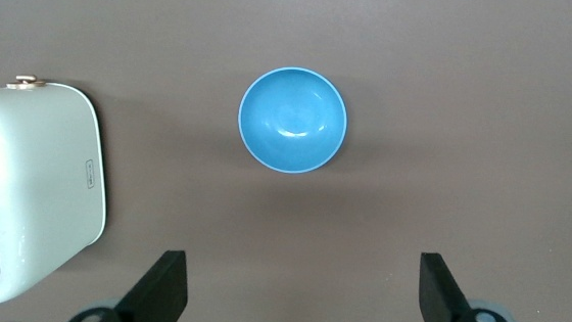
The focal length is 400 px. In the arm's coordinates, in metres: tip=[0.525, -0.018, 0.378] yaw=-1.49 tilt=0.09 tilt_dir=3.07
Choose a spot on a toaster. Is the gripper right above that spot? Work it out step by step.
Toaster: pixel (40, 188)
Spot straight below the gripper: (326, 110)
Error right in the image ≈ -0.308 m
Error up in the image ≈ -0.061 m
Image right, in the arm's axes = (cos(yaw), sin(yaw)) = (cos(-1.49), sin(-1.49)) = (0.081, -0.997)
Image up, in the arm's axes = (-sin(yaw), cos(yaw)) = (0.997, 0.081)
Move = error right × image right + error up × image up = -0.308 × (0.081, -0.997) + (-0.061) × (0.997, 0.081) = (-0.086, 0.302) m
Target = tip + move = (0.525, -0.018) + (-0.086, 0.302) = (0.439, 0.284) m
Distance to move = √((-0.086)² + 0.302²) = 0.314 m
Lined up (within 0.02 m)? 0.314 ≥ 0.02, so no
